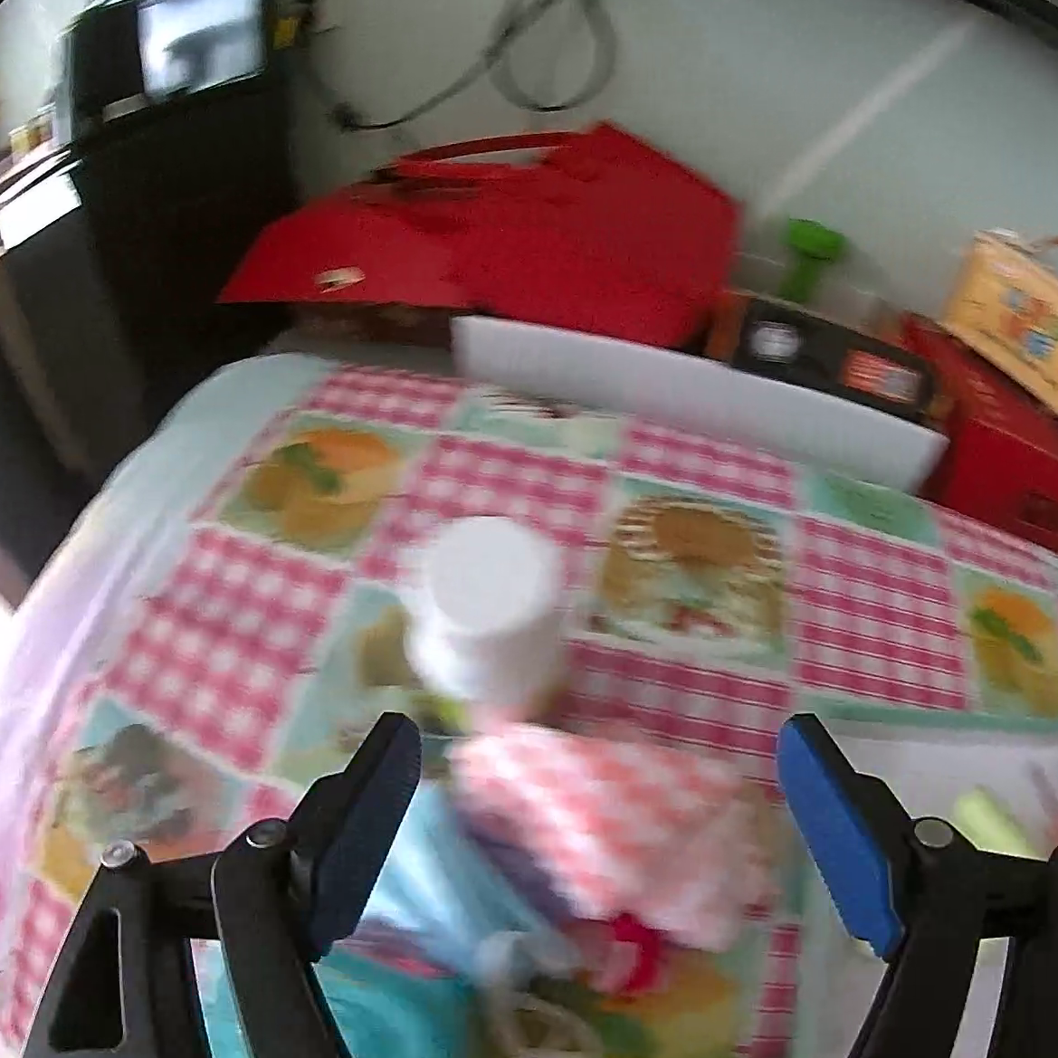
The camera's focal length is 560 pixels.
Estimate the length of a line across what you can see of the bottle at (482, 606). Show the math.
Real span ≈ 7.2 cm
Endpoints: (482, 517), (482, 713)
Span in the image = 713 − 517 = 196 px
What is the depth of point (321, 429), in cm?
35.2
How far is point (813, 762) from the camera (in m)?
0.094
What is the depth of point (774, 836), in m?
0.215
